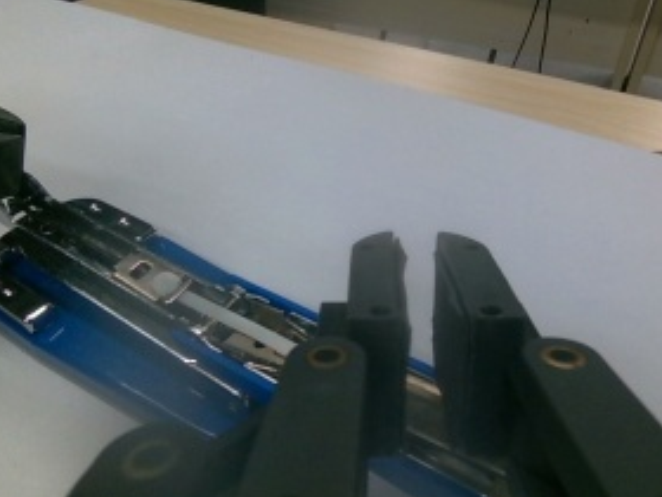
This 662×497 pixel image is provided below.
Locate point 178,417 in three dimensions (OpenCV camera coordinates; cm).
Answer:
(-4.2, 4.7, 14.5)

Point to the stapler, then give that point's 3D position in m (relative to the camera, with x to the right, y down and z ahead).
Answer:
[109,304], at (-0.066, 0.017, 0.160)

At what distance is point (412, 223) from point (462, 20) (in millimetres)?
1252

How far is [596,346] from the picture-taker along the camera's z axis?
160mm

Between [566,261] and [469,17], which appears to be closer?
[566,261]

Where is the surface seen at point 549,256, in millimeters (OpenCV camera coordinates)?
(84, 3, 191)

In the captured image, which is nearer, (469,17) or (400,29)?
(469,17)

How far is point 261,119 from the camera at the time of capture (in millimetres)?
280

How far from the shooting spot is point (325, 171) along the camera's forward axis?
9.50 inches

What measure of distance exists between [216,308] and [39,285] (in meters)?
0.07

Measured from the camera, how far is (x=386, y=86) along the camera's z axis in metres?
0.30

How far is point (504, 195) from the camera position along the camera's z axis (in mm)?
220

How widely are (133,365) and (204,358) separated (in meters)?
0.03

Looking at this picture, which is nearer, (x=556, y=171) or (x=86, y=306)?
(x=86, y=306)

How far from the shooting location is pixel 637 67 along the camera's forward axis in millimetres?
1160

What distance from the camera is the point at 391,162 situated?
0.24 metres

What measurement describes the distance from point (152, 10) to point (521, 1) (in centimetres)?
100.4

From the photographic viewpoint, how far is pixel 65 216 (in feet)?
0.59
